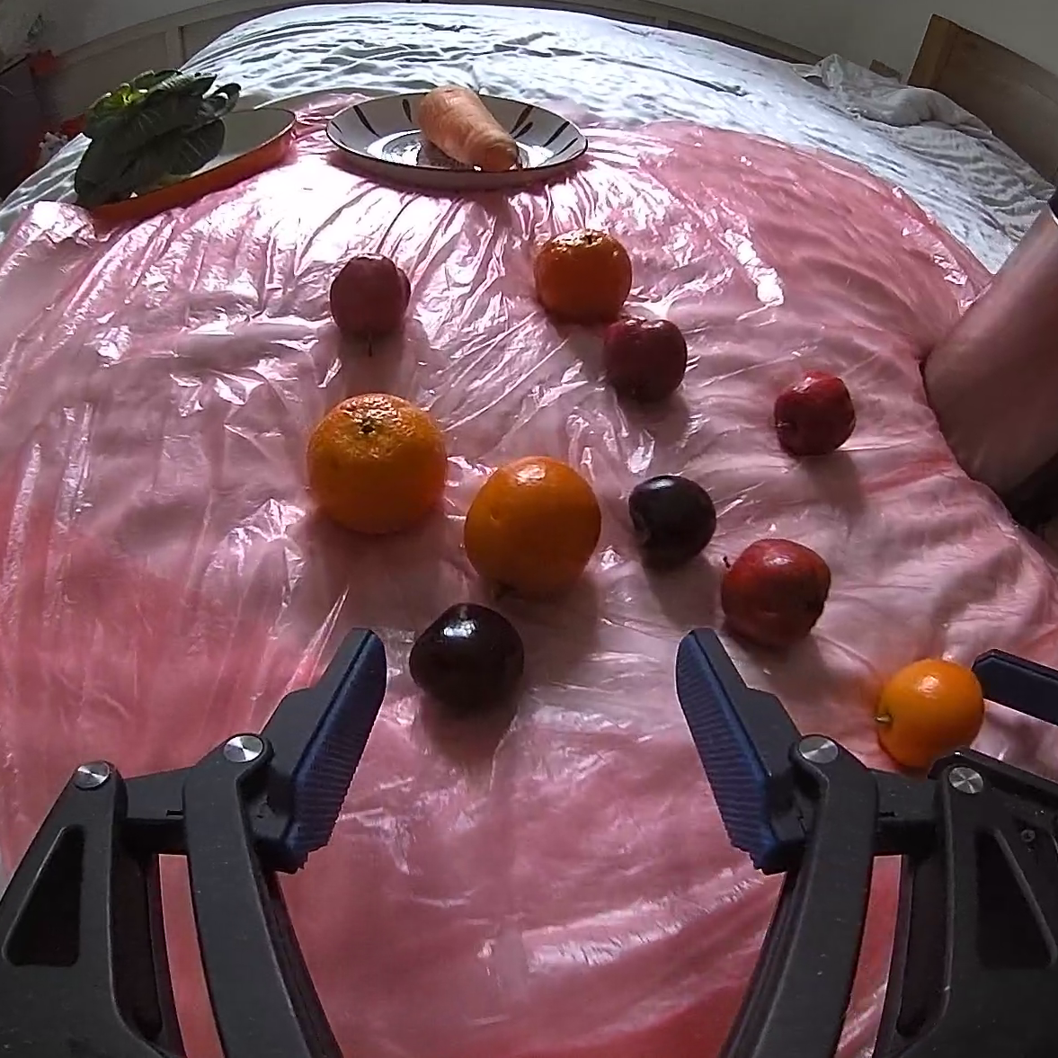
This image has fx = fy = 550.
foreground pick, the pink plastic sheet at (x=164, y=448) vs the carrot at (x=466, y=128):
The pink plastic sheet.
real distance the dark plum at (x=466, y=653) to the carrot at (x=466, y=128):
11.8 inches.
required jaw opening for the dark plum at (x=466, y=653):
1.1 inches.
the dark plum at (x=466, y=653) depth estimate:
5.2 inches.
